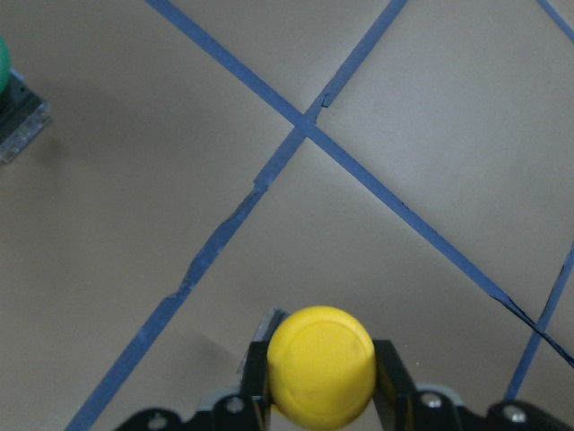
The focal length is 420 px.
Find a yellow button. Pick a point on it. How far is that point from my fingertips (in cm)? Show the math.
Where the fingertips would meet: pixel (319, 365), depth ≈ 16.0 cm
Yellow button: pixel (321, 350), depth ≈ 14.1 cm
Ahead = object depth - fingertip depth = 14.1 - 16.0 = -1.9 cm
Right of the fingertips ≈ -0.1 cm
Down from the fingertips ≈ -1.2 cm
Total distance = √(ahead² + right² + down²) = √((-1.9)² + (-0.1)² + (-1.2)²) = 2.2 cm
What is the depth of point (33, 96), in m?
0.188
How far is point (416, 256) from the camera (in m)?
0.288
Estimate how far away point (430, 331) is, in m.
0.287
